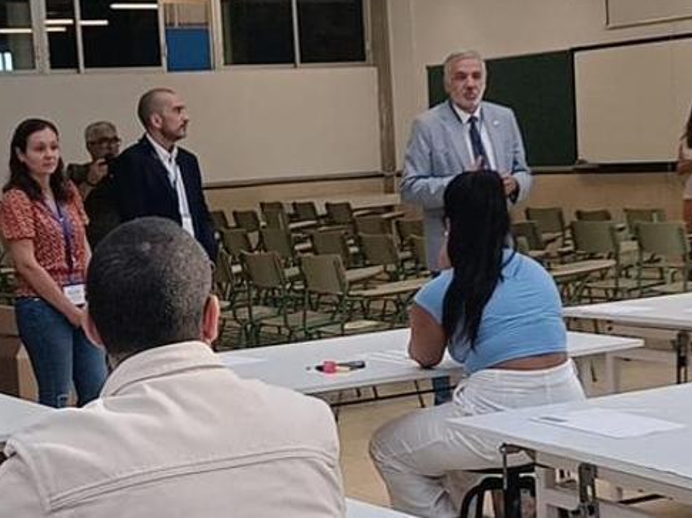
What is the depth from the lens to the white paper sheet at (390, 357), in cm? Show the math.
Opposite edges: (369, 356), (416, 362)
Real span parallel to the image plane: about 15.1 cm
Apparent span = sqrt((416 - 369)^2 + (362 - 356)^2) = 47 px
Focal length: about 1180 px
Distance from the camera = focal length * real span / apparent span = 1180 * 15.1 / 47 = 379.1 cm
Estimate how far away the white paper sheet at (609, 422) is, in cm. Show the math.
Opposite edges: (535, 419), (683, 425)
Real span parallel to the image plane: about 34.3 cm
Apparent span = sqrt((683 - 535)^2 + (425 - 419)^2) = 148 px
Distance from the camera = focal length * real span / apparent span = 1180 * 34.3 / 148 = 273.5 cm
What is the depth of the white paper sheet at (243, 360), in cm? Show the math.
Opposite edges: (222, 359), (265, 359)
Real span parallel to the image plane: about 14.2 cm
Apparent span = 265 - 222 = 43 px
Distance from the camera = focal length * real span / apparent span = 1180 * 14.2 / 43 = 389.7 cm
